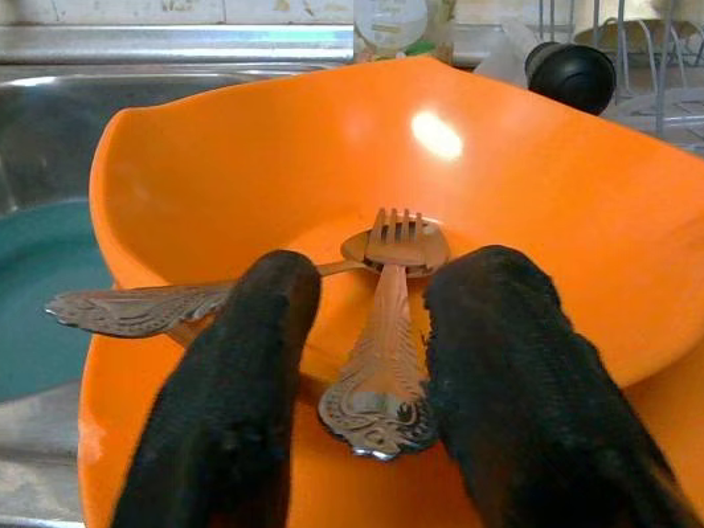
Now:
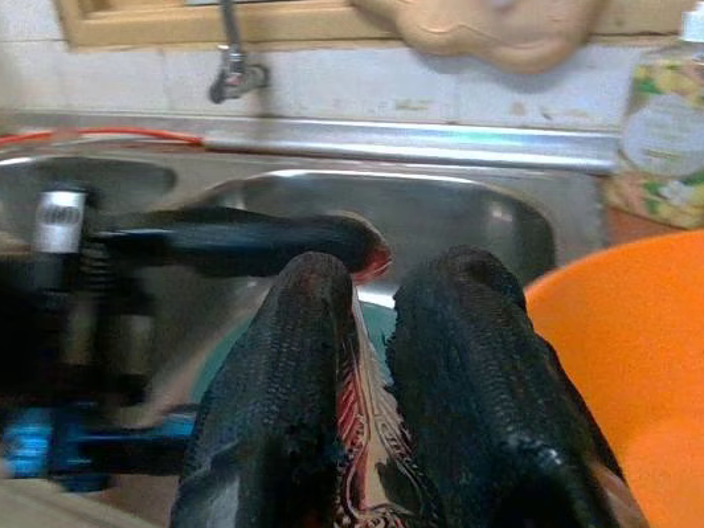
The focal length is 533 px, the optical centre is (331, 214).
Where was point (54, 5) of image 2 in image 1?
out of view
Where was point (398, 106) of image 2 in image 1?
[164, 7]
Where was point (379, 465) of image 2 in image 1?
on the gripper
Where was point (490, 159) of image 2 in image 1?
[254, 55]
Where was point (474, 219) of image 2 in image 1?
hidden
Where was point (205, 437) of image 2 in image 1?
on the gripper
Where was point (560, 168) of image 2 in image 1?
[320, 60]
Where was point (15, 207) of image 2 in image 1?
out of view
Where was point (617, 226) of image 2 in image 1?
hidden
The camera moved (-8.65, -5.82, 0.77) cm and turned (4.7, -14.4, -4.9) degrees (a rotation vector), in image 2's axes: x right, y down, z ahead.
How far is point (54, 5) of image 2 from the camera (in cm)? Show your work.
Same point in image 1: out of view, so can't triangulate
Estimated depth ≈ 71.4 cm
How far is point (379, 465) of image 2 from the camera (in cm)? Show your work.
Same point in image 1: it moves with the camera, so can't triangulate
Estimated depth ≈ 7.7 cm
